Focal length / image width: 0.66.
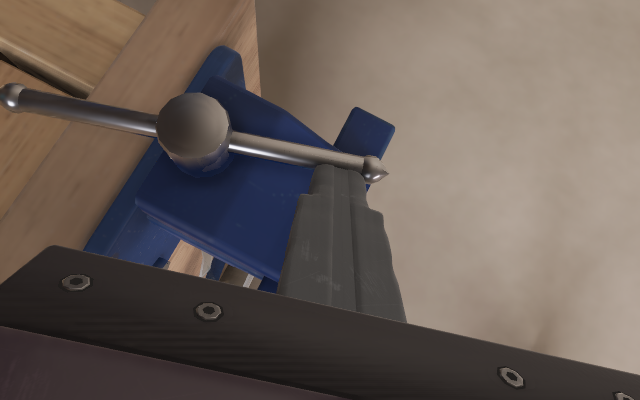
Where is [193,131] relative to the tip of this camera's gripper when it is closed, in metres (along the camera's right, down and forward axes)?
(-0.056, -0.024, -0.016)

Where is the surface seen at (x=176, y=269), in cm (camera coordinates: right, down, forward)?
(-15.6, 7.6, 46.6)

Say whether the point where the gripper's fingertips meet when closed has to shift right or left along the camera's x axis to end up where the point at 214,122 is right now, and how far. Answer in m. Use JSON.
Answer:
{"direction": "left", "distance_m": 0.048}

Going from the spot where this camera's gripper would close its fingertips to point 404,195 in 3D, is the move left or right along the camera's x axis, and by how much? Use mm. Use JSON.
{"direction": "right", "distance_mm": 176}

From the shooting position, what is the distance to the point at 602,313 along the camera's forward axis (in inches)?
35.92

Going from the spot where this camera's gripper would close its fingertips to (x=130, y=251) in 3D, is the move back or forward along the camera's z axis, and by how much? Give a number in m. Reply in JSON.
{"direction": "forward", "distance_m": 0.082}

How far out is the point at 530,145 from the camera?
0.979m

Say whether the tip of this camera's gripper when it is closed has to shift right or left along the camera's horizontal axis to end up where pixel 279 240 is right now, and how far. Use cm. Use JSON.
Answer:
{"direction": "left", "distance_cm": 2.6}

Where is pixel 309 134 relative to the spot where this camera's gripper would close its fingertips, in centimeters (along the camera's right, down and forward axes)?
(-1.1, -3.0, 3.0)

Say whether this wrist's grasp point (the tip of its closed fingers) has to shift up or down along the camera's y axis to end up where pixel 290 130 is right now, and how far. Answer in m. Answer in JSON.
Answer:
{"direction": "up", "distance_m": 0.031}

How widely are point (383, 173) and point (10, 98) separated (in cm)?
15.4

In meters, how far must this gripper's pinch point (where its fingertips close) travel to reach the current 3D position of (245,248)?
0.050

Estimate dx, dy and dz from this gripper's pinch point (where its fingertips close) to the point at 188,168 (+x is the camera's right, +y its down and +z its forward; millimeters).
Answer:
(-61, -10, -7)

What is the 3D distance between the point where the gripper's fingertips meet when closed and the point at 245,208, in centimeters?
4.3

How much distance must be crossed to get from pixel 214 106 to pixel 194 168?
0.089ft

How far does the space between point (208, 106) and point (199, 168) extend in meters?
0.026

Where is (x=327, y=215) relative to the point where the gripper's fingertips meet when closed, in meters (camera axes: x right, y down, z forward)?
(-0.004, 0.008, -0.052)

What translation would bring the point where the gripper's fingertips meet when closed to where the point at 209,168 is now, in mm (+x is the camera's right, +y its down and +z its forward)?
(-53, -10, -4)

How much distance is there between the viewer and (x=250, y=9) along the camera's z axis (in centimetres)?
30.0

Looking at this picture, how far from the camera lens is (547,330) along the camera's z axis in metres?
0.892
